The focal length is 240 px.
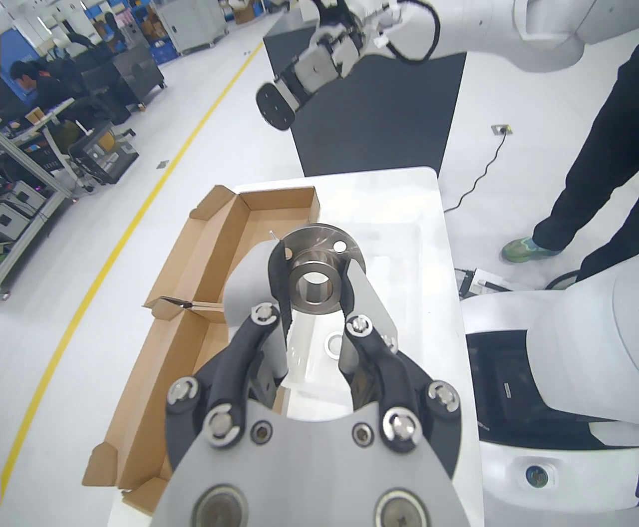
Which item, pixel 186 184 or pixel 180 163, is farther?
pixel 180 163

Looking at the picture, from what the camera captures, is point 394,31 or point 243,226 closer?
point 394,31

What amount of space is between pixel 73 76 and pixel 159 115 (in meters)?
1.011

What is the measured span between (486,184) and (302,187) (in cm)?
141.4

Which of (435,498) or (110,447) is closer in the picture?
(435,498)

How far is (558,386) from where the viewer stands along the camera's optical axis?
1.023ft

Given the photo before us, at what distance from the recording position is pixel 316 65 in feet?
0.925

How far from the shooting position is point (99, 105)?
2445mm

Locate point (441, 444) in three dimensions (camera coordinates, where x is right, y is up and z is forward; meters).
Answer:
(0.035, -0.048, 0.061)

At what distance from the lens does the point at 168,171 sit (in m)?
2.286

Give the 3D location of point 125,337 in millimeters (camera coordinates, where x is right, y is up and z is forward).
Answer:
(-1127, -428, 1398)

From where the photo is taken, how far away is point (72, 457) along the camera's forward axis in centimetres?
108.4

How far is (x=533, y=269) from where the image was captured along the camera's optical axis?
1.094 meters

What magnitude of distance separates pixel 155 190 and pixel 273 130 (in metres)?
1.245

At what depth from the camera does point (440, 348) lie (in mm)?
393

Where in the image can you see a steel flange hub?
(315, 270)

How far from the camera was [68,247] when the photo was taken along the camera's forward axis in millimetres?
1998

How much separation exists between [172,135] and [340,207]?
9.955 ft
